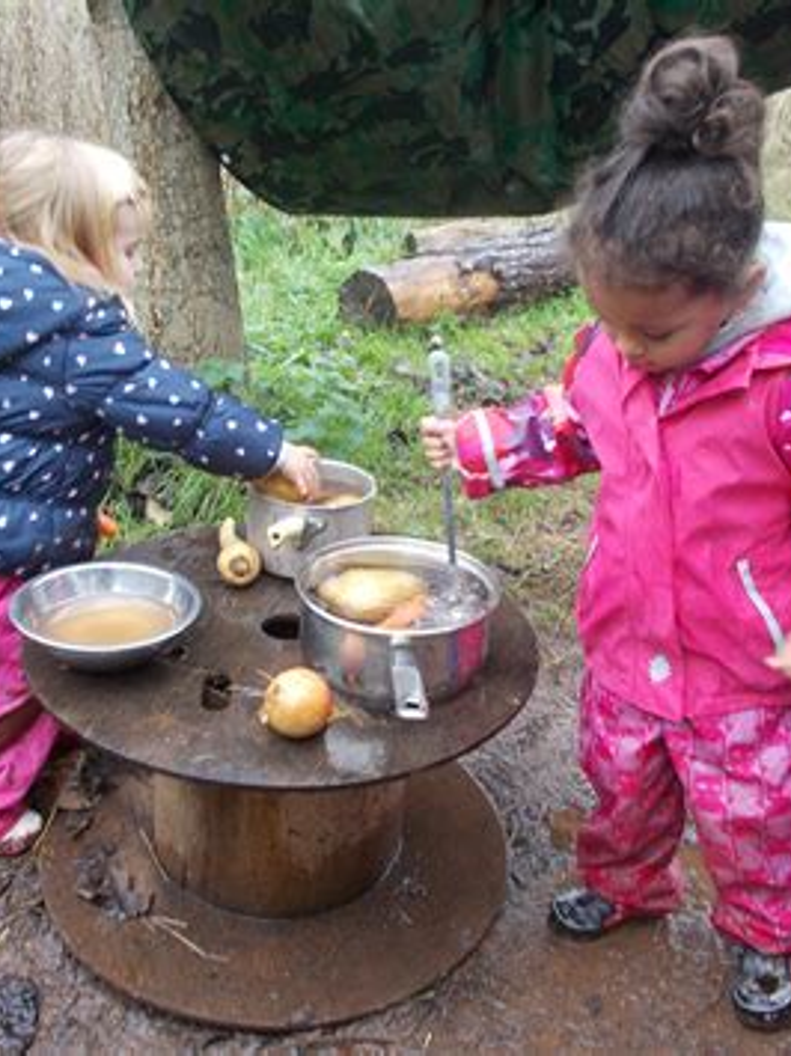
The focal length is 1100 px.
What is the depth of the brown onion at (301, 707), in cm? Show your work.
Endpoints: (260, 706), (334, 706)
Actual size ~ 12.8 cm
Apparent size = 334 - 260 = 74 px
Distance = focal length * actual size / apparent size = 1100 * 12.8 / 74 = 190.3 cm
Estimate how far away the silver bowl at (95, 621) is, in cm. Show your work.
Endpoints: (9, 614), (201, 614)
Actual size ~ 39.4 cm
Apparent size = 201 - 9 = 192 px
Distance = focal length * actual size / apparent size = 1100 * 39.4 / 192 = 225.7 cm
